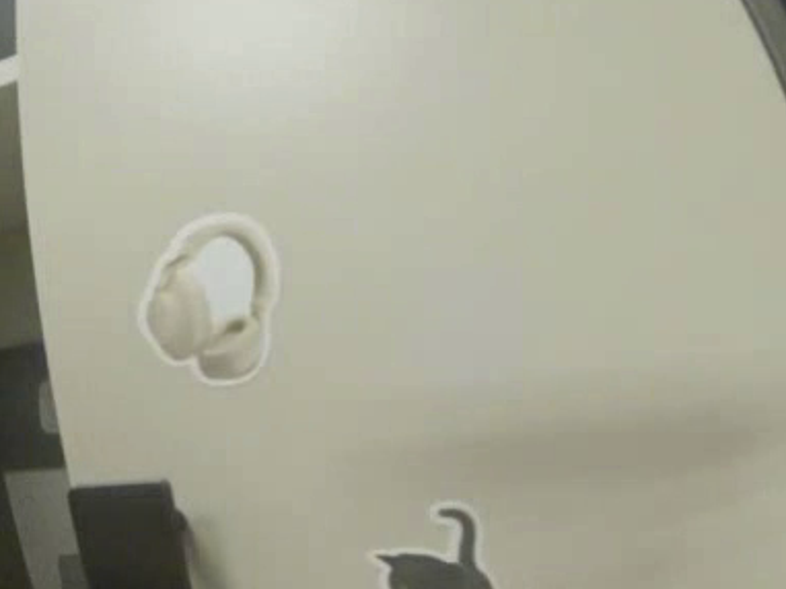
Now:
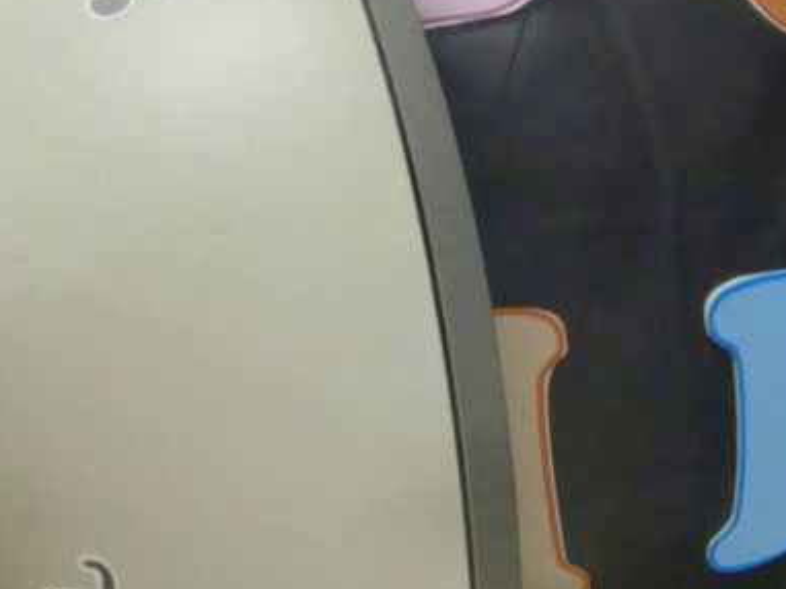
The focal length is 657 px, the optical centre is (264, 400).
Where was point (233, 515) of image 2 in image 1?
[633, 442]
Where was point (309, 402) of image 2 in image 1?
[716, 314]
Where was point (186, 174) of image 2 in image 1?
[569, 62]
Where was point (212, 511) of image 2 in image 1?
[611, 438]
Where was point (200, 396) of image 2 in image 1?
[606, 303]
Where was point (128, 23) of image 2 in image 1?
out of view
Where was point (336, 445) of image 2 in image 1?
[739, 361]
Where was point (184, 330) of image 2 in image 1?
[586, 228]
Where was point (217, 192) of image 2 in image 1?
[607, 86]
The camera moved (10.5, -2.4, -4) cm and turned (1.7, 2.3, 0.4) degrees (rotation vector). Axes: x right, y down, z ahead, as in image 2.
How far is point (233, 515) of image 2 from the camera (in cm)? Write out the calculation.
Same point in image 1: (633, 442)
Lens distortion: too large to triangulate
Depth by eye ≈ 20.4 cm
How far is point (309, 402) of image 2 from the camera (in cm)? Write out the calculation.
Same point in image 1: (716, 314)
Lens distortion: too large to triangulate
Depth by eye ≈ 19.4 cm
